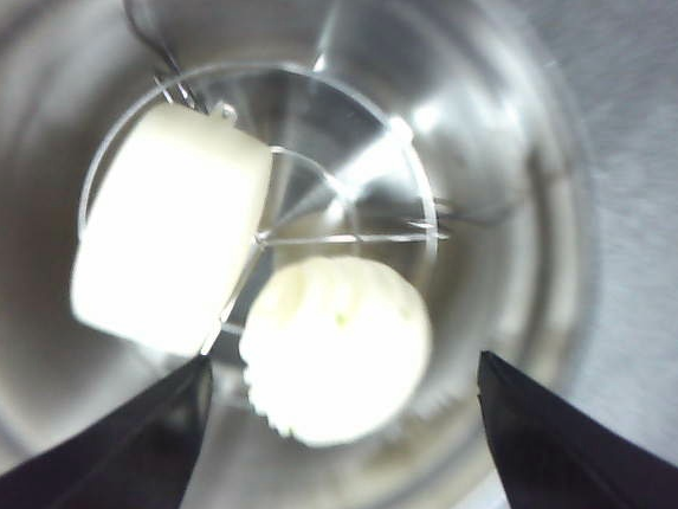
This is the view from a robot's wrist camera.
Question: Estimate the distance from the camera to the smooth loaf-shaped bun located at (x=169, y=245).
Answer: I'd estimate 13.2 cm.

Question: Next: depth of the spot at pixel (x=144, y=240) minus depth of the spot at pixel (x=659, y=474).
Answer: 5.8 cm.

Question: What distance is the ridged shell-shaped bun located at (x=337, y=349) from the camera at?
Answer: I'd estimate 13.8 cm.

Question: Give me the range from the camera to the spot at pixel (x=361, y=287).
Answer: Somewhere near 14.2 cm.

Question: Distance to the spot at pixel (x=183, y=285) exceeds distance to the spot at pixel (x=609, y=451) by how much?
Answer: It's 5.7 cm farther away.

Question: How long would a straight line from the smooth loaf-shaped bun located at (x=169, y=245) to the spot at pixel (x=144, y=240) be?
Answer: About 0.6 cm.

Question: How far off is the spot at pixel (x=183, y=285) from the ridged shell-shaped bun located at (x=337, y=349)?
Answer: I'd say 4.3 cm.

Question: What is the direct line distance between the spot at pixel (x=609, y=451) and the spot at pixel (x=633, y=403)?
Answer: Best guess: 23.5 cm.

